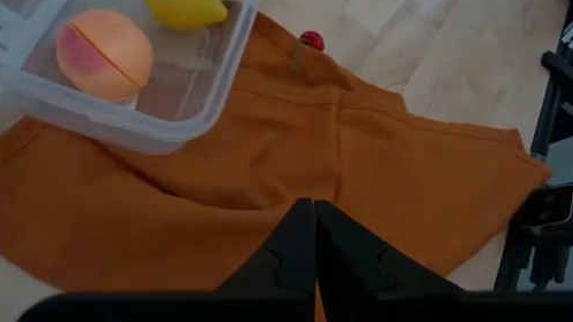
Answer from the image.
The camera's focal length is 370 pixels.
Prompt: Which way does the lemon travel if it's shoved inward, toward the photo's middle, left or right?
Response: right

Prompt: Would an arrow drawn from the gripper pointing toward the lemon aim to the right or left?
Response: left

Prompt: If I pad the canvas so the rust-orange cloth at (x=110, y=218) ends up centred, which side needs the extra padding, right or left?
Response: left

